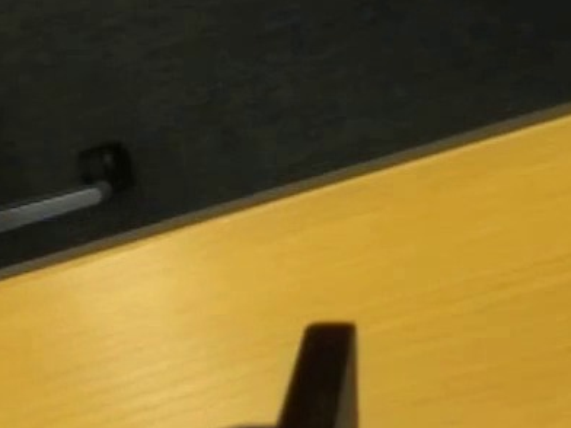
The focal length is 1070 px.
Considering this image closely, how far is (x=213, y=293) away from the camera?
0.489 metres

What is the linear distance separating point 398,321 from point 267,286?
2.39 inches

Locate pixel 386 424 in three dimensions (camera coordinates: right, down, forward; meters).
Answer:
(0.047, 0.097, 0.492)

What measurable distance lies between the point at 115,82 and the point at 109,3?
0.371 feet

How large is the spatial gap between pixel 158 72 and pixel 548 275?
1.196 m

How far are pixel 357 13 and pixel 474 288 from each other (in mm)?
1086

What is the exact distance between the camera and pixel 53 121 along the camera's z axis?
1649 mm

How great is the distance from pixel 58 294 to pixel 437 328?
0.563 feet

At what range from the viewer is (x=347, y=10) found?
1507 mm

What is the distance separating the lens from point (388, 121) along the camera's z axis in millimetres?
1545

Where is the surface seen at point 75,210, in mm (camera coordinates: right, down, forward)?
(-309, -5, 1669)

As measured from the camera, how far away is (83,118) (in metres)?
1.638

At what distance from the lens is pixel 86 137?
164.6 cm

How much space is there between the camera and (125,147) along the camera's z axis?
163.8cm

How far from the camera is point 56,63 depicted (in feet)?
5.320

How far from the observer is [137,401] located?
20.11 inches

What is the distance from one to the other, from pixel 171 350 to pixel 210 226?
63 millimetres

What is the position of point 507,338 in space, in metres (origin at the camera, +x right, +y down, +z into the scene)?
(0.100, 0.056, 0.470)
